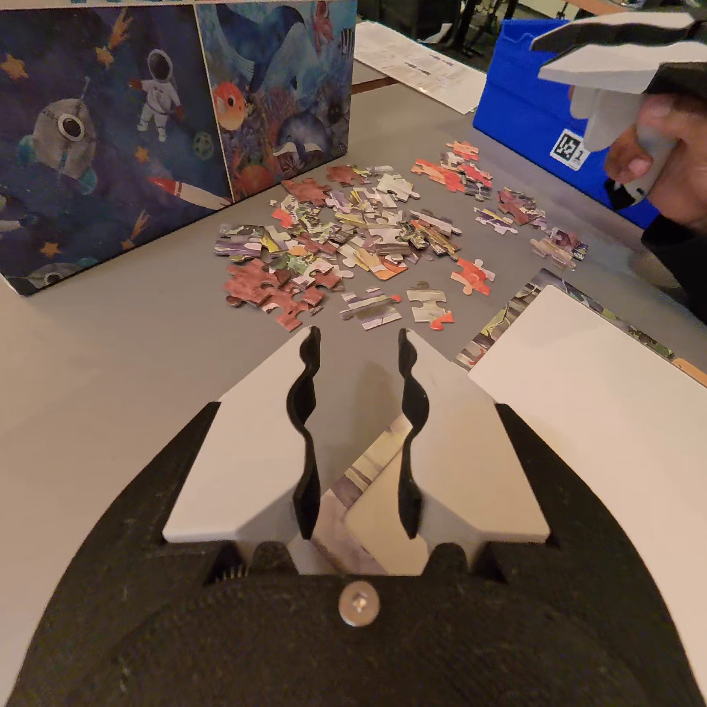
Question: What's the range from the camera to the spot at x=128, y=600? Round it. Reply in plain English.
Answer: Along the camera's viewing axis, the spot at x=128, y=600 is 5 cm out.

Question: The spot at x=492, y=589 vs the spot at x=338, y=141, which is nearer the lens? Reply in plain English.
Answer: Of the spot at x=492, y=589 and the spot at x=338, y=141, the shallower in depth is the spot at x=492, y=589.

Question: How far away does the spot at x=399, y=521 sit from the point where this was shot? Round it. Reply in plain English.
Answer: Measured from the camera, the spot at x=399, y=521 is 16 cm away.

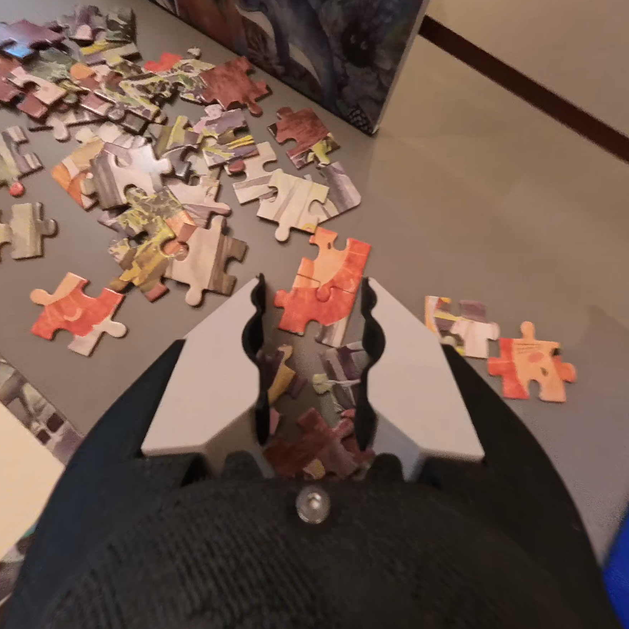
Question: What's the range from the camera to the spot at x=279, y=231? Round it. Reply in plain English.
Answer: Along the camera's viewing axis, the spot at x=279, y=231 is 16 cm out.

Question: How far away does the spot at x=624, y=479 sit from the point where this was shot? Round it. Reply in plain English.
Answer: Measured from the camera, the spot at x=624, y=479 is 15 cm away.

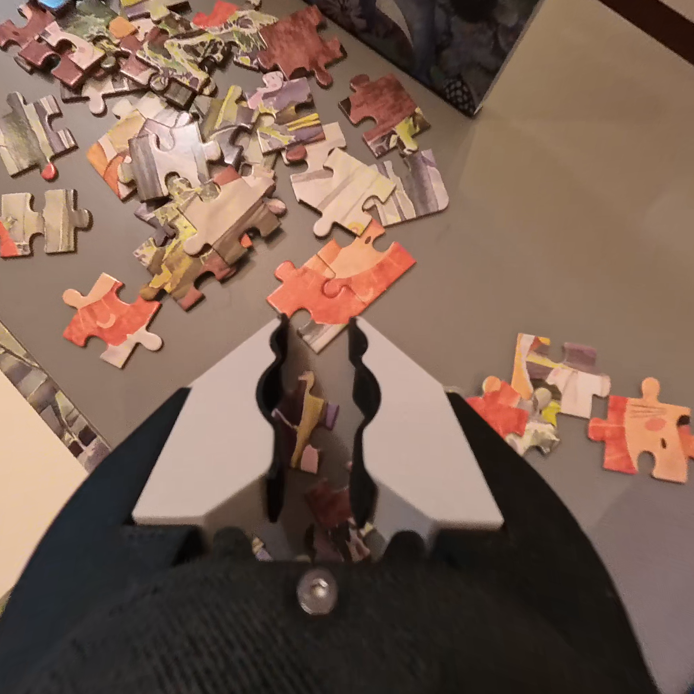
Question: What's the range from the camera to the spot at x=342, y=444? Round it. Reply in plain English.
Answer: Along the camera's viewing axis, the spot at x=342, y=444 is 15 cm out.

Question: How far away does the spot at x=306, y=217 sit from the point where this was shot? Round it. Reply in plain English.
Answer: Measured from the camera, the spot at x=306, y=217 is 16 cm away.

